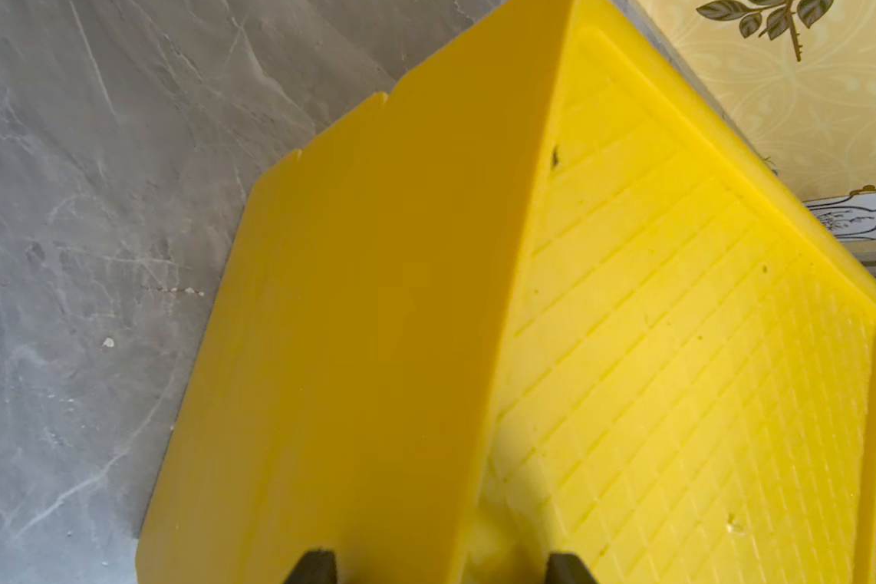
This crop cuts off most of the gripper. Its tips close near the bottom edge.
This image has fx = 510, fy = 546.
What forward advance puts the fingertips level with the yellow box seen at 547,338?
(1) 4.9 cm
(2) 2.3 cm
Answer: (2) 2.3 cm
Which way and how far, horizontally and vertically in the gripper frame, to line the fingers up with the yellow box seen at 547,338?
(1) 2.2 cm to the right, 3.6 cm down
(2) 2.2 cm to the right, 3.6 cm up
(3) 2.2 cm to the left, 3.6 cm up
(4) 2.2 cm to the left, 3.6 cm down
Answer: (2) 2.2 cm to the right, 3.6 cm up
